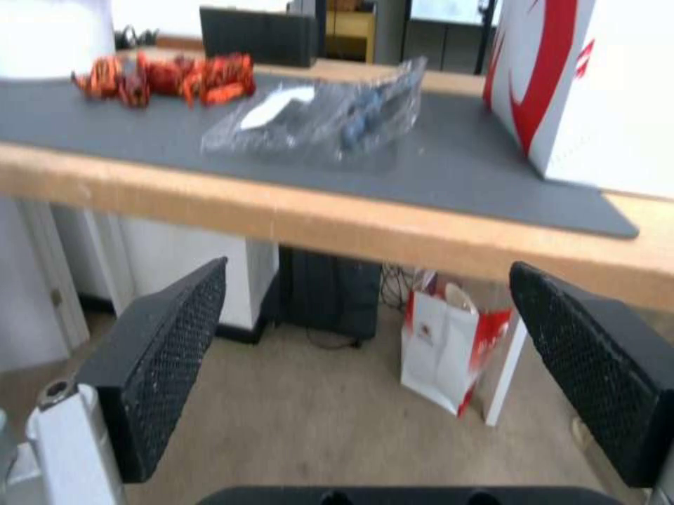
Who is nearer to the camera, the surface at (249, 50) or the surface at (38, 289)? The surface at (249, 50)
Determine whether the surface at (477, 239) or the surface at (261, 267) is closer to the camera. The surface at (477, 239)
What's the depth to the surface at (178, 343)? 8.6 centimeters
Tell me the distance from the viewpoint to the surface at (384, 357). 124.9 centimeters
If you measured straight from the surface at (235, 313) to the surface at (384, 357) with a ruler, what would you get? 55.2 centimeters
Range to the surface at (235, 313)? 122.6 centimeters
